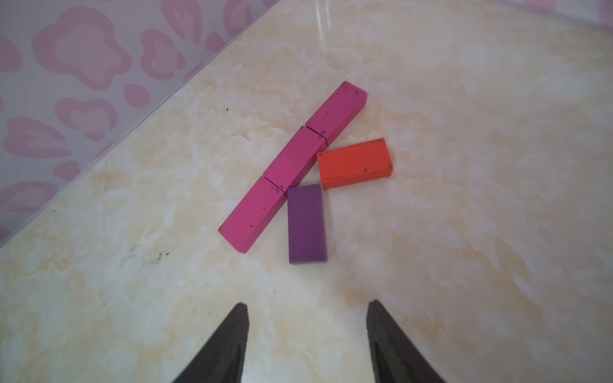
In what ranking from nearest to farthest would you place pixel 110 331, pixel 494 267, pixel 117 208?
1. pixel 494 267
2. pixel 110 331
3. pixel 117 208

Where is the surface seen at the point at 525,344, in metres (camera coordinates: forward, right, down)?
(0.134, 0.138, 0.089)

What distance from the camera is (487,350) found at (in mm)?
136

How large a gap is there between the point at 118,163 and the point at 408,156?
32.8 centimetres

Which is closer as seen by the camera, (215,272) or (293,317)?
(293,317)

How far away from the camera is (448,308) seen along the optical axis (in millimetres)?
148

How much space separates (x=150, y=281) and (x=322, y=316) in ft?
0.532

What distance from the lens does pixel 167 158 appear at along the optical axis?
0.819ft

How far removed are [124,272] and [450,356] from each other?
0.918 ft

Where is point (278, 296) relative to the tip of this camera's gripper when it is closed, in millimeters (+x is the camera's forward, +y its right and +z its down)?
(78, -21, 28)

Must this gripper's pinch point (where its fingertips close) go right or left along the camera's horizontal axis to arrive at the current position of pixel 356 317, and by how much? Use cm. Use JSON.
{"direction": "right", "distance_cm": 3.8}

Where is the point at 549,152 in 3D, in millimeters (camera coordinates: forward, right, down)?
(170, 195, -29)

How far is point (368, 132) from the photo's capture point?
21.0cm

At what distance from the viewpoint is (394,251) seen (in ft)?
0.550

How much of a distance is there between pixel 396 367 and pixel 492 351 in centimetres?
12.3

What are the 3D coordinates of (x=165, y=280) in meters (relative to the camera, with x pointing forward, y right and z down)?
(0.198, -0.128, 0.076)

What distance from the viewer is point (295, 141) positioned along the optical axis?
20.5 cm

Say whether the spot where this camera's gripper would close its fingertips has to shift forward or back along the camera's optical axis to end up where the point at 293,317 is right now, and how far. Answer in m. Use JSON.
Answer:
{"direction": "forward", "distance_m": 0.071}

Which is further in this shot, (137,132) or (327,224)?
(137,132)

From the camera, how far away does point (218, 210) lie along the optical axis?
213mm

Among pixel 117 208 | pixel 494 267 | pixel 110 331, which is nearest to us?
pixel 494 267

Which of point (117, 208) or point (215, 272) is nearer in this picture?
point (215, 272)

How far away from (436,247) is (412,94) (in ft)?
0.460

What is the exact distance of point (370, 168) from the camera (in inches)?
7.08

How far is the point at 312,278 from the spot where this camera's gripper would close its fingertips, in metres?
0.079

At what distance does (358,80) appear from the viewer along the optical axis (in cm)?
23.5

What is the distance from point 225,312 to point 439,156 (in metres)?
0.220
